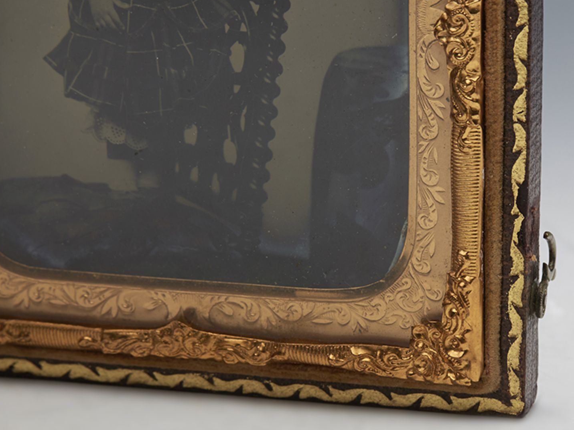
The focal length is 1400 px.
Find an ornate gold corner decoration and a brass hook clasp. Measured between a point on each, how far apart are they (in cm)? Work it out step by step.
Ornate gold corner decoration: at (426, 343), depth ≈ 18.9 cm
Brass hook clasp: at (545, 278), depth ≈ 18.6 cm
Offset across the image ≈ 1.8 cm
Depth offset = 18.9 - 18.6 = 0.3 cm
Straight-line distance = √(offset across the image² + depth offset²) = √(1.8² + 0.3²) = 1.8 cm
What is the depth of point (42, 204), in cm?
19.7
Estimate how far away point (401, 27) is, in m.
0.183
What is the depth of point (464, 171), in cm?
18.3
